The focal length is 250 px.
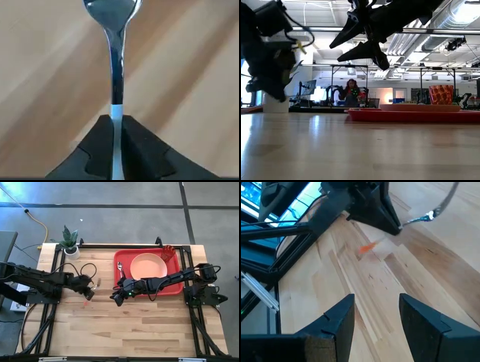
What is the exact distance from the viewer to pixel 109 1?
0.09 meters

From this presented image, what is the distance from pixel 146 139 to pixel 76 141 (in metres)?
0.07

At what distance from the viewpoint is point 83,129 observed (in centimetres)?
14.2

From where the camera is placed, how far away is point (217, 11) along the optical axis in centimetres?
19.7

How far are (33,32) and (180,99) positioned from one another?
0.356 feet

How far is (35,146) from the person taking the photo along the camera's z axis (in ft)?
0.42

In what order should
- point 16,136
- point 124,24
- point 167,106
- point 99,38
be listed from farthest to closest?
point 167,106 → point 99,38 → point 16,136 → point 124,24

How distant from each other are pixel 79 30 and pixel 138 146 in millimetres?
87

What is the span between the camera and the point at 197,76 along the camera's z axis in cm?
18.7

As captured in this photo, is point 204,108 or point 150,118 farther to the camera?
point 204,108

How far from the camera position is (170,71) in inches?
6.85

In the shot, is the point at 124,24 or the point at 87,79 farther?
the point at 87,79

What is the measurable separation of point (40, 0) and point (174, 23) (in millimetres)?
93

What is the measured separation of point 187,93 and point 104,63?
6.9 cm

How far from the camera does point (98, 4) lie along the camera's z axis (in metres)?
0.09

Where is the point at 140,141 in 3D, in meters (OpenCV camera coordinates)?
(0.007, 0.016, 0.081)

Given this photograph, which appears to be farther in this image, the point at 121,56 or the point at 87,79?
the point at 87,79

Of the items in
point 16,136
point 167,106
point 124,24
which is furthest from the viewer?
point 167,106

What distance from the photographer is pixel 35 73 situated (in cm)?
12.9

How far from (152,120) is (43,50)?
0.276 ft

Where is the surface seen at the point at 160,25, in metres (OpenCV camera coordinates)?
(0.027, -0.043, 0.169)

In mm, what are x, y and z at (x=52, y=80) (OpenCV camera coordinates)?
(-37, -5, 133)

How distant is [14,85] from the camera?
12.4 cm
